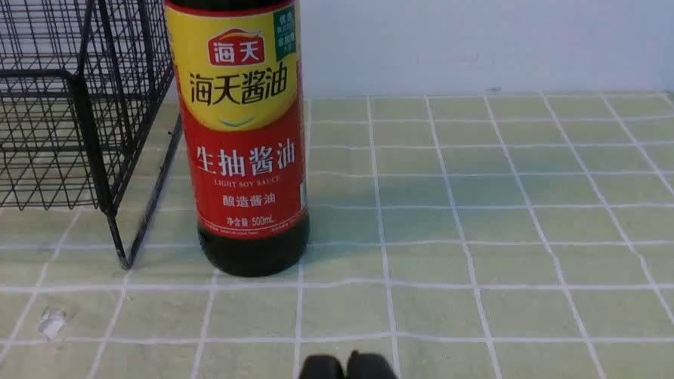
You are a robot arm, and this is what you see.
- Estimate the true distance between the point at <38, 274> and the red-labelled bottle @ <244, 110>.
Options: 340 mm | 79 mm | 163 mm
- 163 mm
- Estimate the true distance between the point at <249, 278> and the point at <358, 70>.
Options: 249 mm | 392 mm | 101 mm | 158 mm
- 249 mm
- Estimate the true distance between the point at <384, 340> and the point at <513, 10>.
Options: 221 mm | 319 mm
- 319 mm
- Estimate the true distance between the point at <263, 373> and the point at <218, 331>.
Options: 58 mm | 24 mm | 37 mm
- 37 mm
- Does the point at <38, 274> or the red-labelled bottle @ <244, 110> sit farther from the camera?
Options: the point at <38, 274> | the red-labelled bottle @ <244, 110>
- the point at <38, 274>
